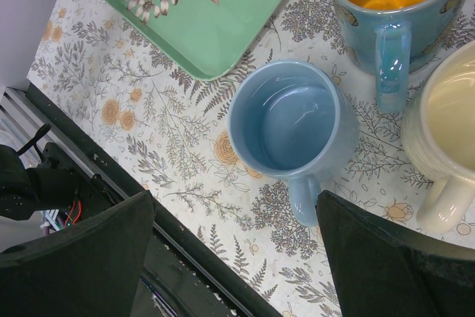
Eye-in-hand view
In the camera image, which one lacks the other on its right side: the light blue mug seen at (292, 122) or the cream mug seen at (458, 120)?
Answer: the cream mug
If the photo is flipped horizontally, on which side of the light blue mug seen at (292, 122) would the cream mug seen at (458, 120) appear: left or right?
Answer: left
